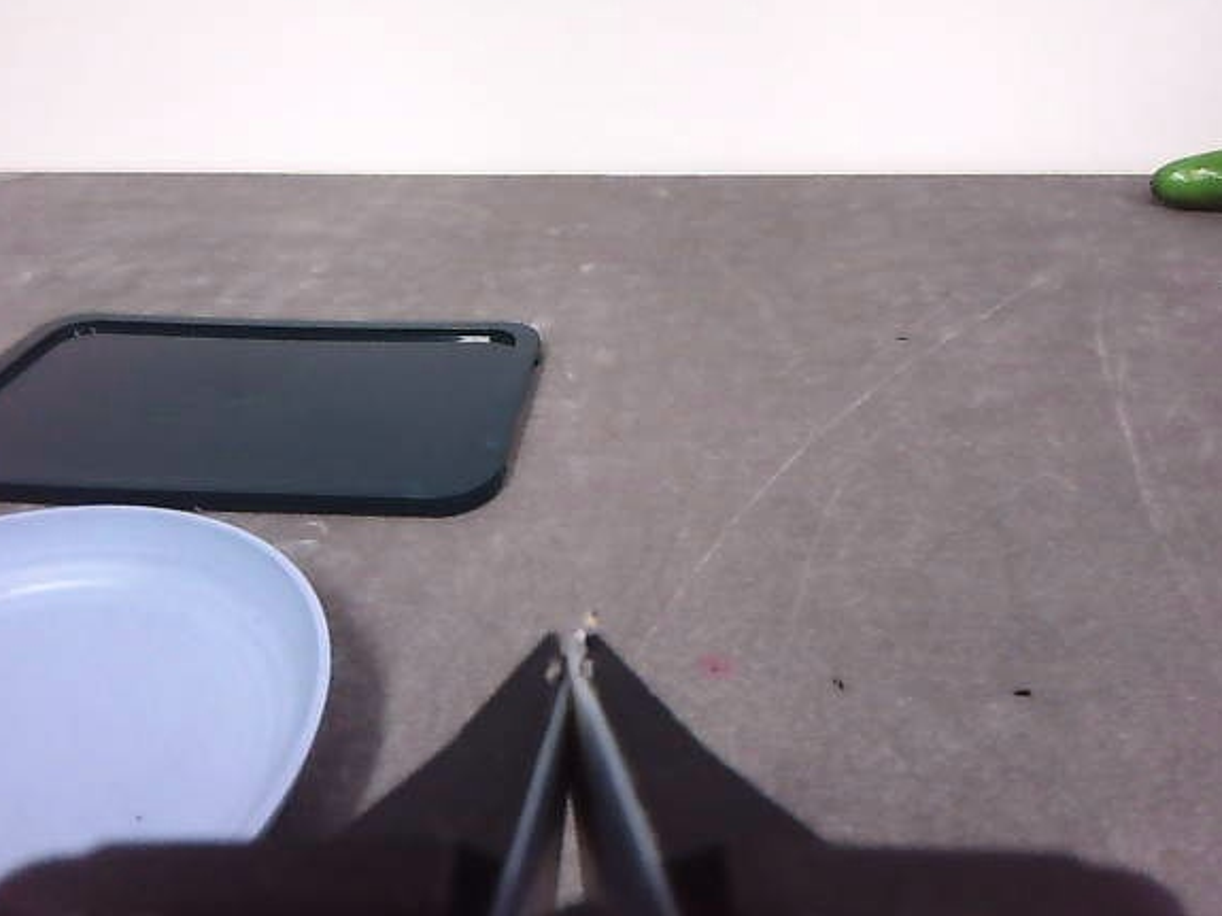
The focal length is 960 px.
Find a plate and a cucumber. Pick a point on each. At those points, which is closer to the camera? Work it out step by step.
Plate: at (98, 672), depth ≈ 30.7 cm
Cucumber: at (1195, 183), depth ≈ 61.9 cm
Comparison: 30.7 < 61.9
Answer: plate
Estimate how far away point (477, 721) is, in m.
0.101
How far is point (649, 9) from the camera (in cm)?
67.3
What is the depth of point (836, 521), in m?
0.359
